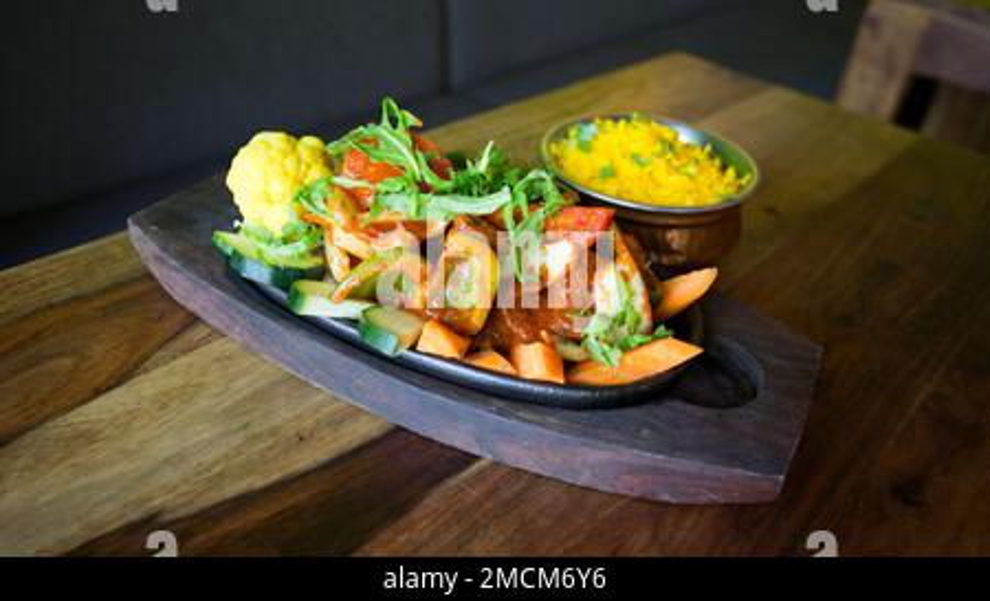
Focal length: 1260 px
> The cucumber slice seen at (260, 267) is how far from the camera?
58.7 cm
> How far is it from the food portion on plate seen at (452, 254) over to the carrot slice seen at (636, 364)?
9.7 cm
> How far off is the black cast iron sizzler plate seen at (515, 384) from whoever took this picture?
55.5 cm
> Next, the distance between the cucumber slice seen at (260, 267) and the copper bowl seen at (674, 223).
21.9 cm
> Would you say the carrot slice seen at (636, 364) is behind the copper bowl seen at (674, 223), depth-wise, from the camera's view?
no
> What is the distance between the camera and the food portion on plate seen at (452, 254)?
57.1 cm
